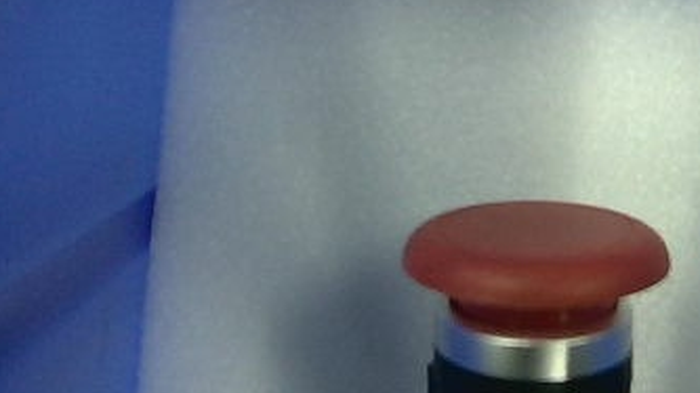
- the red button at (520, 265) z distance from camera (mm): 137
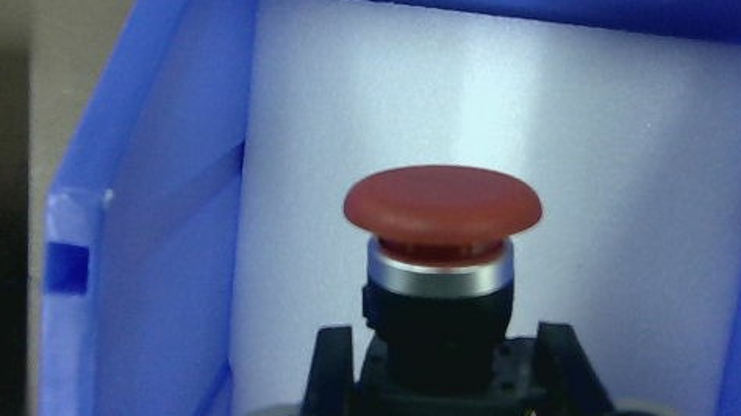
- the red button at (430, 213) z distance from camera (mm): 137
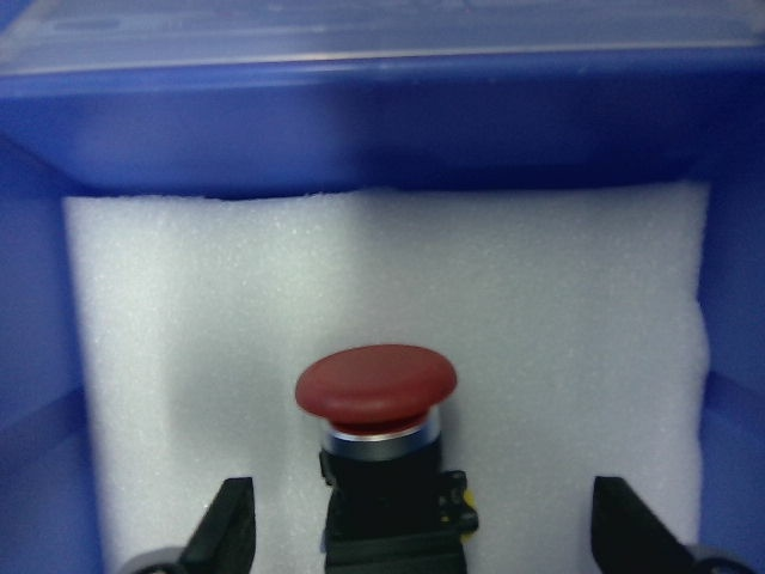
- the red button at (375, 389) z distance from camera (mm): 129
